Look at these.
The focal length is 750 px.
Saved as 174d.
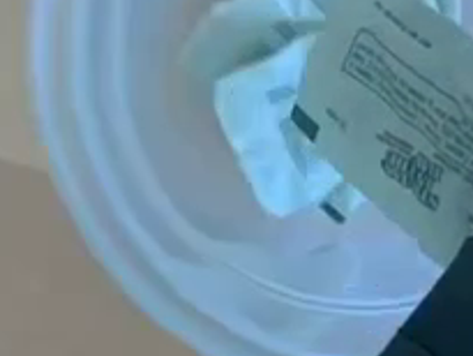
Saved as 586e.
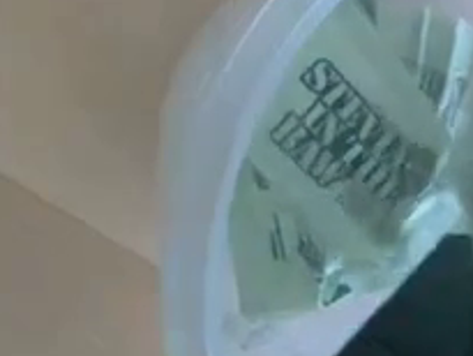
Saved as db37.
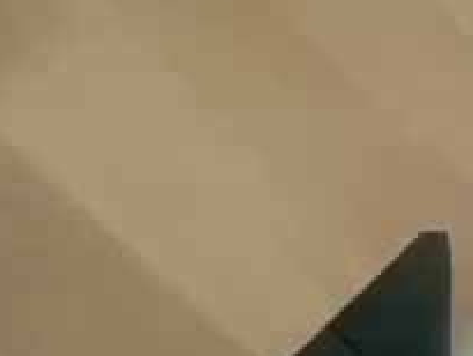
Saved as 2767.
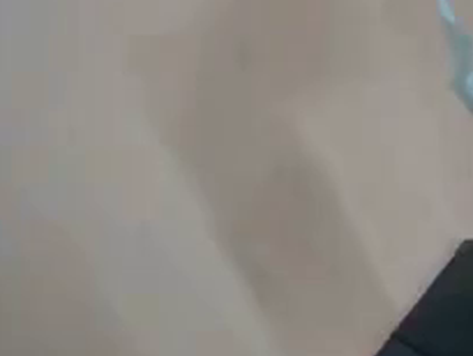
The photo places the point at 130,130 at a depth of 30.2 cm.
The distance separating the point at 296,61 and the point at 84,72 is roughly 8.2 cm.
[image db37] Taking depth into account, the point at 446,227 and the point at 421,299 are 18.9 cm apart.
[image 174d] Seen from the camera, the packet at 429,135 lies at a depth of 11.2 cm.
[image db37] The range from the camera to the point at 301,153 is 26.2 cm.
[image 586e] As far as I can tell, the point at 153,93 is 16.8 cm from the camera.
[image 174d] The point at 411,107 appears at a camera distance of 11.5 cm.
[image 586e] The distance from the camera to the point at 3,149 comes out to 16.3 cm.
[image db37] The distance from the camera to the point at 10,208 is 25.4 cm.
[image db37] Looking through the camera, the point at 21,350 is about 24.5 cm away.
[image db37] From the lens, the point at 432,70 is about 27.2 cm away.
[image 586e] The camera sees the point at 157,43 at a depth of 16.5 cm.
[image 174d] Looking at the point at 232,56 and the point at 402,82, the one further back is the point at 232,56.
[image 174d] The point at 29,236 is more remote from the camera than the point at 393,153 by 8.2 cm.
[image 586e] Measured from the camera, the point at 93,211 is 17.0 cm away.
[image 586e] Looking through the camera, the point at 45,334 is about 17.4 cm away.
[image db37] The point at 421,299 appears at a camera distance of 7.8 cm.
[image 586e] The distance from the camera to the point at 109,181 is 16.9 cm.
